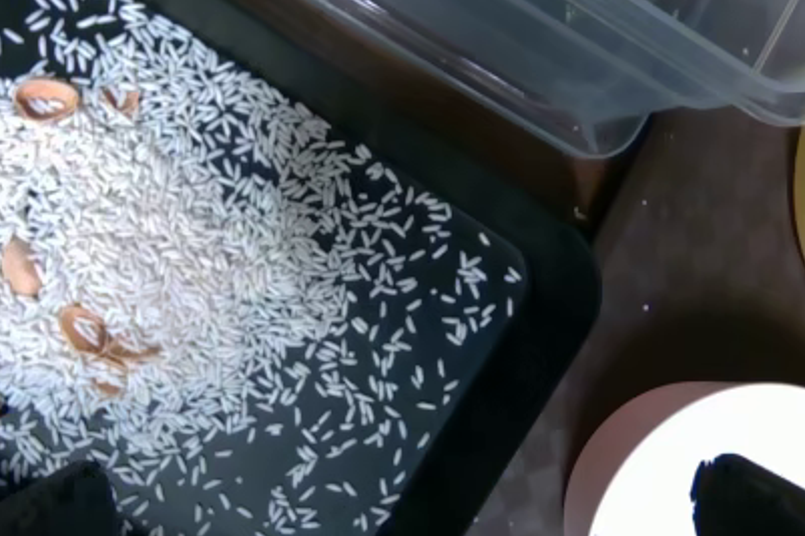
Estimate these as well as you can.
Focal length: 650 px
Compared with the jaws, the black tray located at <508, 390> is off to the right.
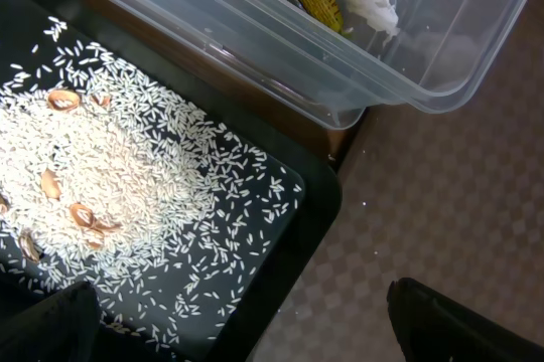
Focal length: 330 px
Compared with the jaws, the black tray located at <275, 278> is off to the right.
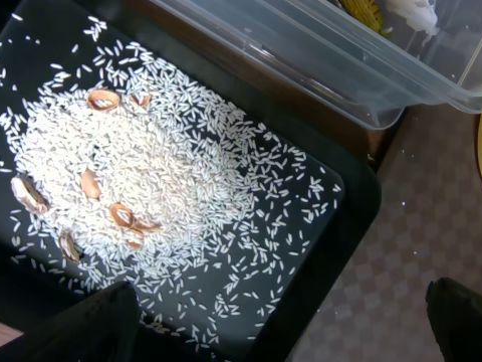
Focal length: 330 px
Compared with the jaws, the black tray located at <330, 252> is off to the right.
